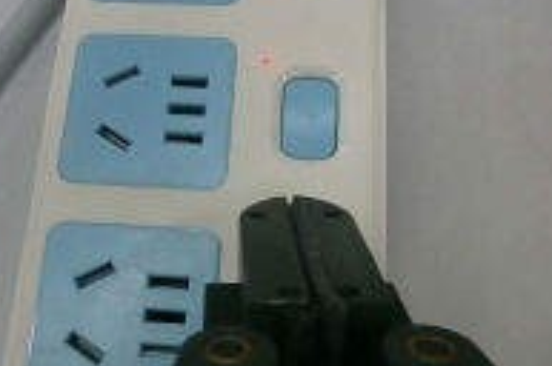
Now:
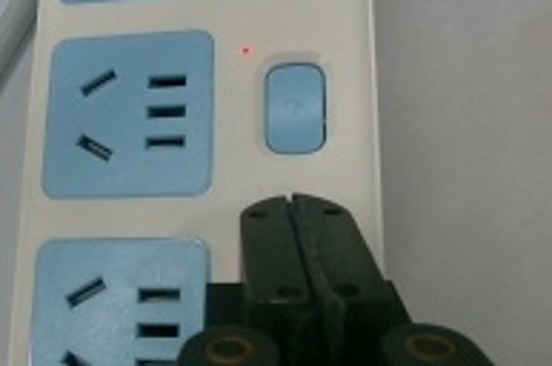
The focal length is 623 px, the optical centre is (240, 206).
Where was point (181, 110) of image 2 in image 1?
[201, 109]
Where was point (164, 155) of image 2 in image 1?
[181, 150]
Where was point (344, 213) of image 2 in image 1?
[346, 216]
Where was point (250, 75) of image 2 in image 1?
[269, 84]
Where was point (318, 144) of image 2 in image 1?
[330, 152]
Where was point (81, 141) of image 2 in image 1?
[100, 130]
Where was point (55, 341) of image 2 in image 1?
[59, 320]
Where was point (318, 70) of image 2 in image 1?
[333, 85]
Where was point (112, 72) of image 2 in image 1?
[136, 68]
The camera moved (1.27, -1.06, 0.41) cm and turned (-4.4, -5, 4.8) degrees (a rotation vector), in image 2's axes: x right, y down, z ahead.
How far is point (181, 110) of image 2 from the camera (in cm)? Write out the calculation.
In image 1: (201, 109)
Lens distortion: small
Corrected for the turn = (201, 109) rotated by (4.4, 5, -4.8) degrees = (245, 61)
Parallax in x = 245 − 181 = 64 px
Pixels from centre = 245 − 240 = 5 px
Depth = (focal length × move right − pixels from centre × move ahead) / parallax = (623 × 1.27 − 5 × 0.41) / 64 = (791.21 − 2.05) / 64 = 789.16 / 64 = 12.3 cm
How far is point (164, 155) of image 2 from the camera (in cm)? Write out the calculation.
In image 1: (181, 150)
Lens distortion: small
Corrected for the turn = (181, 150) rotated by (4.4, 5, -4.8) degrees = (229, 105)
Parallax in x = 229 − 164 = 65 px
Pixels from centre = 229 − 240 = -11 px
Depth = (focal length × move right − pixels from centre × move ahead) / parallax = (623 × 1.27 − (-11) × 0.41) / 65 = (791.21 − (-4.51)) / 65 = 795.72 / 65 = 12.2 cm
